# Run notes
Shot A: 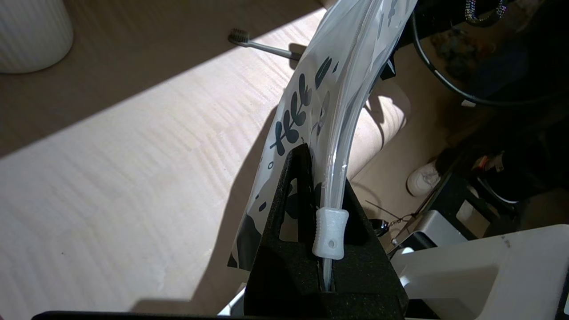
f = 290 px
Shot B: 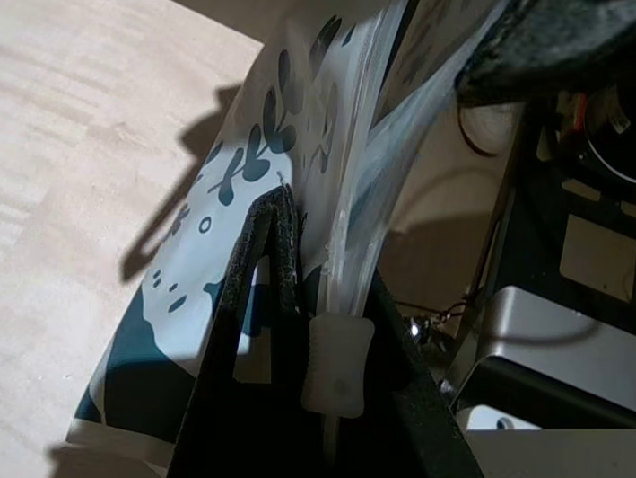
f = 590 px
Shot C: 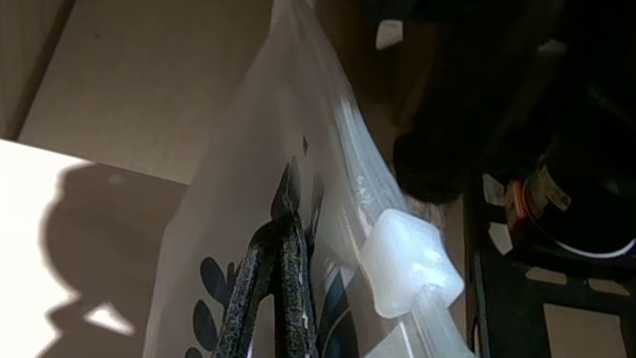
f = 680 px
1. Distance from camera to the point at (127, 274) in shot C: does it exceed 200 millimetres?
yep
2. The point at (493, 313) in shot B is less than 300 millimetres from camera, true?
nope
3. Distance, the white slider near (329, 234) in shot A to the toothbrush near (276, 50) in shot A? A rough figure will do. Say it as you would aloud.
three hundred twenty-five millimetres
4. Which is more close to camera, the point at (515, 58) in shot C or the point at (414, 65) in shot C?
the point at (515, 58) in shot C
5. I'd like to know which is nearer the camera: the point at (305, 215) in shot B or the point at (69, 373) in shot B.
the point at (305, 215) in shot B
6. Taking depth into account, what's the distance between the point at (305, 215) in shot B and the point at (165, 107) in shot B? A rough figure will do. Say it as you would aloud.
two hundred five millimetres
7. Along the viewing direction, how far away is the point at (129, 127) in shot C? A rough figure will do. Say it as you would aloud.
one thousand three hundred ninety-seven millimetres
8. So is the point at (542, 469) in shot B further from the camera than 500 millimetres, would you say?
nope
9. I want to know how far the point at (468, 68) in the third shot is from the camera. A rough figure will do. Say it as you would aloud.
one thousand three hundred forty-five millimetres
